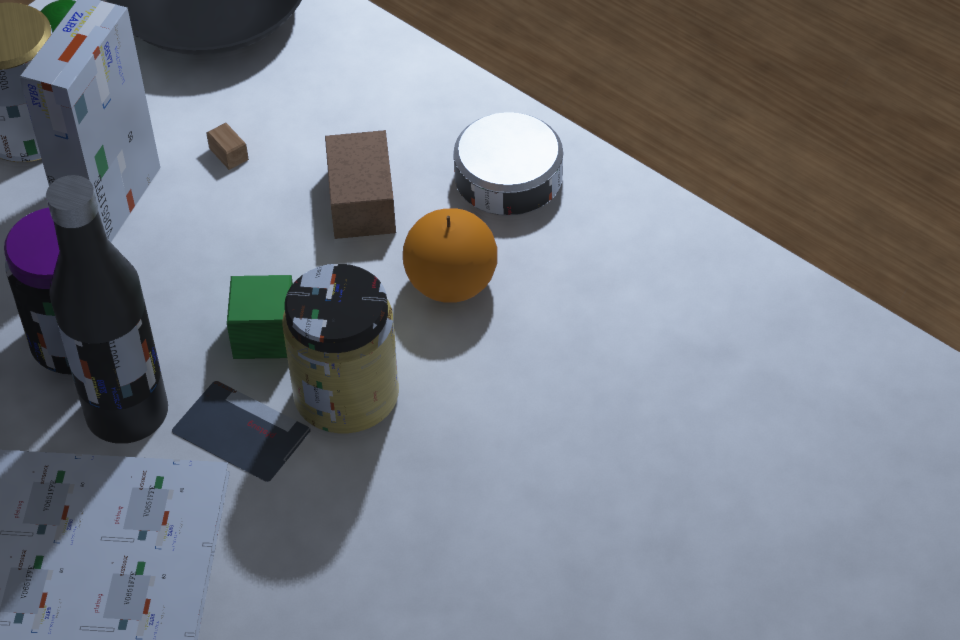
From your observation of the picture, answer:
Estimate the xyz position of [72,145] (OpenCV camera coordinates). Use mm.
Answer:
(-296, -127, 1467)

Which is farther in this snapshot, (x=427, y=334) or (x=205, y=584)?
(x=427, y=334)

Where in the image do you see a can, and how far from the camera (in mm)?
(508, 163), 1553 mm

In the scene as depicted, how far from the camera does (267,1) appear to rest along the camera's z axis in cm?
171.9

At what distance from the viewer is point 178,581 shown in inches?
53.16

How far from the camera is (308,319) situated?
4.484ft

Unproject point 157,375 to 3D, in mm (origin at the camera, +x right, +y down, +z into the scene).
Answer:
(-226, 39, 1416)

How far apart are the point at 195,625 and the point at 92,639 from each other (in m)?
0.067

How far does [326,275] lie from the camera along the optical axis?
1.391m

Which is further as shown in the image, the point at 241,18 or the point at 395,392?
the point at 241,18

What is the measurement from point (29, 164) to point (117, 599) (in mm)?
426

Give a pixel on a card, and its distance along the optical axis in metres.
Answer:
[241, 431], 1.441 metres

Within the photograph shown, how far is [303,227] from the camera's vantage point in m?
1.563

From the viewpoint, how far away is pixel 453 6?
9.651 feet

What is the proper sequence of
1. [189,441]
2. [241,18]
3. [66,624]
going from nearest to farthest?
[66,624], [189,441], [241,18]

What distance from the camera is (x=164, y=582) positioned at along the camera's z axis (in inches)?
53.15

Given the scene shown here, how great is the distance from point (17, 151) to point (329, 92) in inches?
10.03

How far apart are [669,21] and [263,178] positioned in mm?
1426

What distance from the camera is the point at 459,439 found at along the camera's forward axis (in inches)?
56.44
